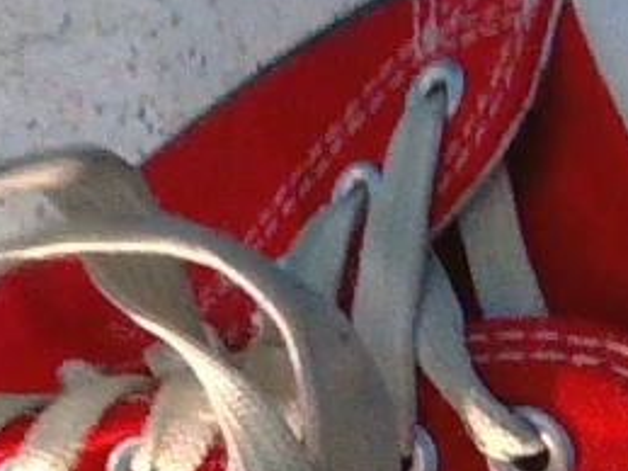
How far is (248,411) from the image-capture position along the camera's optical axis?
92 millimetres

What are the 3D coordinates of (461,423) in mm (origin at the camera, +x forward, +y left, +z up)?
(106, -16, -21)

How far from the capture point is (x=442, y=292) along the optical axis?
0.109 metres

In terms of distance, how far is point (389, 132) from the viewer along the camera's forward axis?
12.3 cm

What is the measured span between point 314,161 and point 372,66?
0.015 metres

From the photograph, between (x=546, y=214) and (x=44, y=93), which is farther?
(x=44, y=93)

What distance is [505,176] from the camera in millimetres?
113

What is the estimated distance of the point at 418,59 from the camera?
123 millimetres

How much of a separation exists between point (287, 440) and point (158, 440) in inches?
0.99

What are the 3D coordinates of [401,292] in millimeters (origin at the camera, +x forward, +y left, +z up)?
(109, -10, -6)

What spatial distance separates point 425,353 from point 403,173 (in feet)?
0.072

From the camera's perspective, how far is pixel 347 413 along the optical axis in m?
0.098

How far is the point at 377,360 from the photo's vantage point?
10.8 cm

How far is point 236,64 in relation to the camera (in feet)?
0.588

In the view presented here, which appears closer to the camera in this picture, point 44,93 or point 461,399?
point 461,399

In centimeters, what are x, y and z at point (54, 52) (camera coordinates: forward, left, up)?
(20.6, 5.7, 4.0)

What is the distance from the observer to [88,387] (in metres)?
0.115

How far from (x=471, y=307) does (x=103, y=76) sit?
0.373 feet

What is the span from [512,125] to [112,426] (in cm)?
5.8
